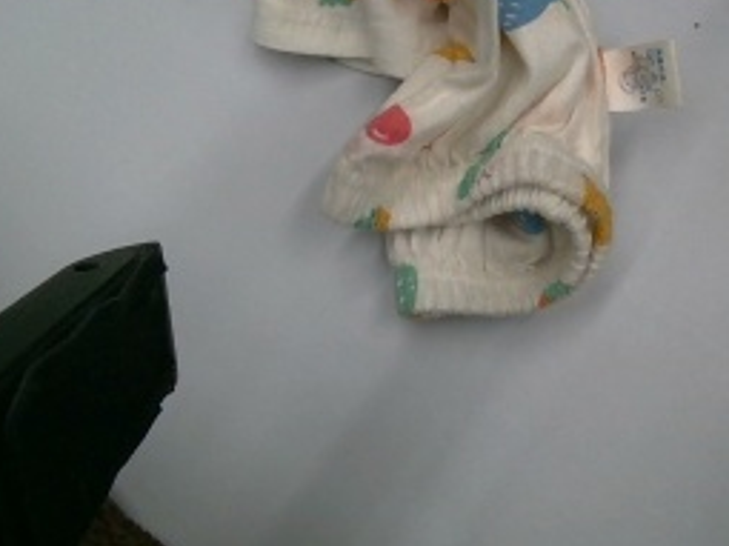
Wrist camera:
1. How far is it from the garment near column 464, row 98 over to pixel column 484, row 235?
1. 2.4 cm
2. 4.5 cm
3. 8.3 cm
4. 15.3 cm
2. 4.5 cm
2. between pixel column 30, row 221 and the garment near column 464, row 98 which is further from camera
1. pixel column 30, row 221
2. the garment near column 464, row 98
1. pixel column 30, row 221
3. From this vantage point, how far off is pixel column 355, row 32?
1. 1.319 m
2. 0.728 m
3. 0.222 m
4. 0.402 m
3. 0.222 m
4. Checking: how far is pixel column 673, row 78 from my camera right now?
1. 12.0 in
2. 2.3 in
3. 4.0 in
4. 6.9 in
4. 6.9 in
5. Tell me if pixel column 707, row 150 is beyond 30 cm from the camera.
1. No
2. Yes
1. No
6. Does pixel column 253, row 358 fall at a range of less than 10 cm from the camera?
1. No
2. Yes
1. No
